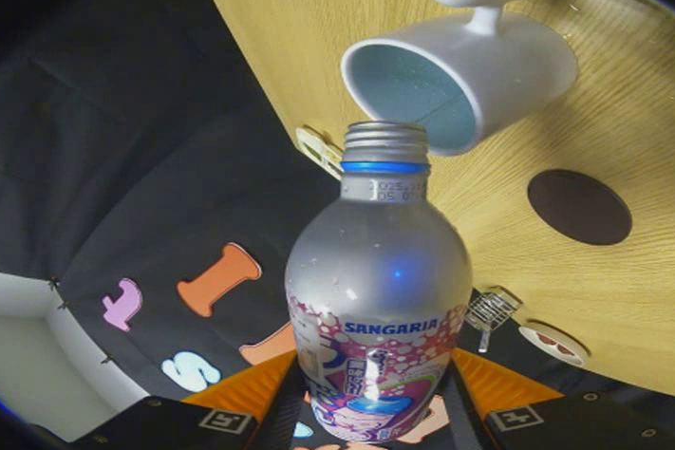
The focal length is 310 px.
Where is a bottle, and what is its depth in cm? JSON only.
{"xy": [377, 263], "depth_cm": 8.1}
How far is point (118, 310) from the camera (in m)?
0.675
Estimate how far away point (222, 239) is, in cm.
70.5
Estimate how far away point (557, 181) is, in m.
0.164
